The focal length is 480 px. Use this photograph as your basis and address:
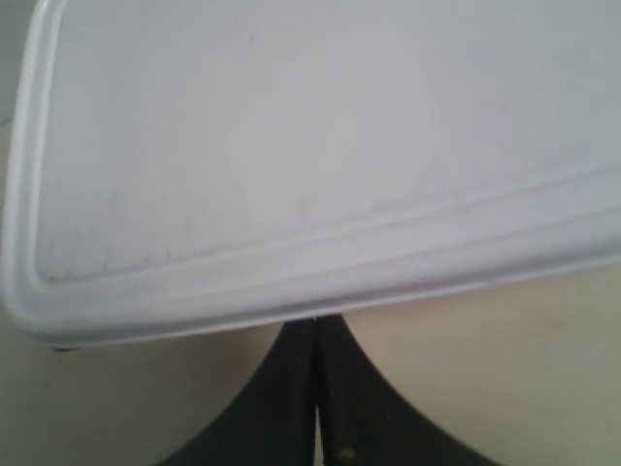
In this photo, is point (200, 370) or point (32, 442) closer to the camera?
point (200, 370)

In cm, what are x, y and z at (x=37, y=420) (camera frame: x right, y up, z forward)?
(-13.3, -10.0, 23.5)

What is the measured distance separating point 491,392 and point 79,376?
0.187 meters

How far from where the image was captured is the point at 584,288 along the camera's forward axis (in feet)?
0.450

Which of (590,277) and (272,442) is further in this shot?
(590,277)

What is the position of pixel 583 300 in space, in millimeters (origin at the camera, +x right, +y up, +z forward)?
(77, -24, 136)

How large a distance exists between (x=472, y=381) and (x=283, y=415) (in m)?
0.091

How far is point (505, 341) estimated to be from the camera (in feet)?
0.470

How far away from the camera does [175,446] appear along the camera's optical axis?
194 millimetres

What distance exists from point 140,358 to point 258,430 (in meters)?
0.164

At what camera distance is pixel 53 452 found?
0.736 ft

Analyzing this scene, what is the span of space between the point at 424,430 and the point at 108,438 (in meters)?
0.189

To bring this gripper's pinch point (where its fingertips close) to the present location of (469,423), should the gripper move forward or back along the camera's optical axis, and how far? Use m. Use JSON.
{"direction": "forward", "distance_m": 0.022}

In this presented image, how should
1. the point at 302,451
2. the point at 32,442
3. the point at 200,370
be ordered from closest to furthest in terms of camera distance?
1. the point at 302,451
2. the point at 200,370
3. the point at 32,442

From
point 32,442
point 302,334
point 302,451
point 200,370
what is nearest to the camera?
point 302,451

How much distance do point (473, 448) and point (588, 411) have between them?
33 millimetres

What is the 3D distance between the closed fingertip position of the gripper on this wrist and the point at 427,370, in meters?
0.050

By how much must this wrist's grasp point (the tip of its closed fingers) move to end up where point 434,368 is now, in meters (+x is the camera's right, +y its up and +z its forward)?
(0.038, -0.014, 0.031)

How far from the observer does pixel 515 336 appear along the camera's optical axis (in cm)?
14.2

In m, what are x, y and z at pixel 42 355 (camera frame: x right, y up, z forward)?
(-0.137, -0.072, 0.248)

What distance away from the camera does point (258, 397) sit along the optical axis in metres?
0.079

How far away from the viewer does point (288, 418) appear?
7.2 centimetres

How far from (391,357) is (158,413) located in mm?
106

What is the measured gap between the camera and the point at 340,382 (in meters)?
0.084

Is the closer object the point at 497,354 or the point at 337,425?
the point at 337,425

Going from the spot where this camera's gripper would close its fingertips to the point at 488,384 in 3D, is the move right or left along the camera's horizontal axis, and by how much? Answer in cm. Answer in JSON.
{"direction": "right", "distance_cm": 5.1}

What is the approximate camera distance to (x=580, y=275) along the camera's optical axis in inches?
5.46
